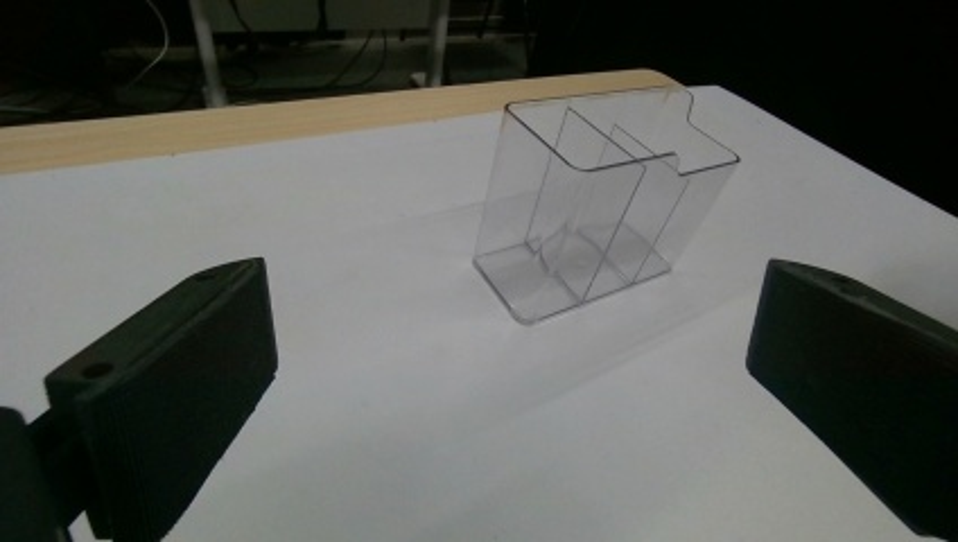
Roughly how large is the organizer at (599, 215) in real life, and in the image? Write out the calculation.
Real span ≈ 14.7 cm
Opposite edges: (480, 230), (718, 138)
Apparent span = sqrt((718 - 480)^2 + (230 - 138)^2) = 255 px
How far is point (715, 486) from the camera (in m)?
0.220
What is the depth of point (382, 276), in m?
0.281
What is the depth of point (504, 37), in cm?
240.3
